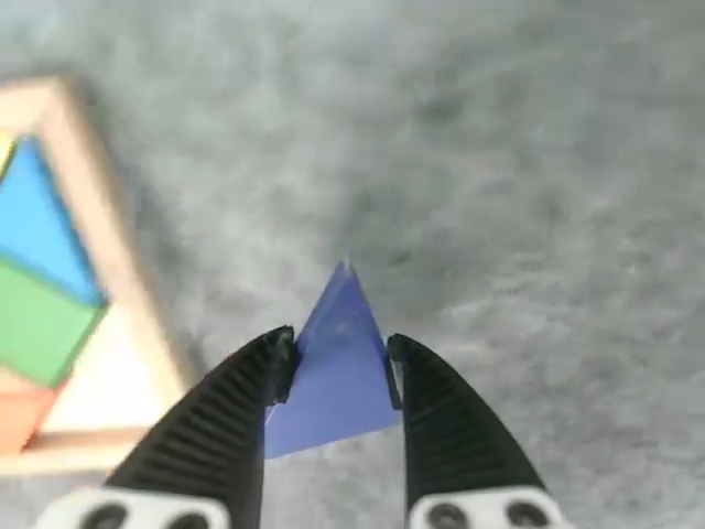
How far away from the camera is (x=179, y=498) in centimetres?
7.6

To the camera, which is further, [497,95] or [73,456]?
[73,456]

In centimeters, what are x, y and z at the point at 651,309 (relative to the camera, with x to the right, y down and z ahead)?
(8.7, 1.4, 14.3)

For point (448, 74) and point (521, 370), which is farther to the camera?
point (521, 370)

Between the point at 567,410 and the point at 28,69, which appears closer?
the point at 28,69

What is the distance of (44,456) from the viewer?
169 millimetres

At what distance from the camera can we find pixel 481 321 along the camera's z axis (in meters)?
0.148

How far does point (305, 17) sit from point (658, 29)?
0.079 m

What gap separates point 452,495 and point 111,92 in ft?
0.385

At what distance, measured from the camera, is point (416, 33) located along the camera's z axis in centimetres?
11.5

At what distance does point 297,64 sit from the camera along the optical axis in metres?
0.119

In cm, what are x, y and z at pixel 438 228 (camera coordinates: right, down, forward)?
(2.5, -0.8, 13.6)

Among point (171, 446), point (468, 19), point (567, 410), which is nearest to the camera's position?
point (171, 446)

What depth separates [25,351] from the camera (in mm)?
148

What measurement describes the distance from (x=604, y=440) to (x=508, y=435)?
98 mm

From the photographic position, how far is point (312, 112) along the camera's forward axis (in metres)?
0.124

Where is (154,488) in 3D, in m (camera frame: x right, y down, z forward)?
(-0.029, 0.035, 0.077)

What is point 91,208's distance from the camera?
0.130 meters

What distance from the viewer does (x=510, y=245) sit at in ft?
0.449

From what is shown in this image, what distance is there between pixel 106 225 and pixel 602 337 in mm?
143

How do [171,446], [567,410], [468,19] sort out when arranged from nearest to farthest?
[171,446] < [468,19] < [567,410]

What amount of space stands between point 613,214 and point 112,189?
13.0 centimetres

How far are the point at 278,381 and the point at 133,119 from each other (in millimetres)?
75
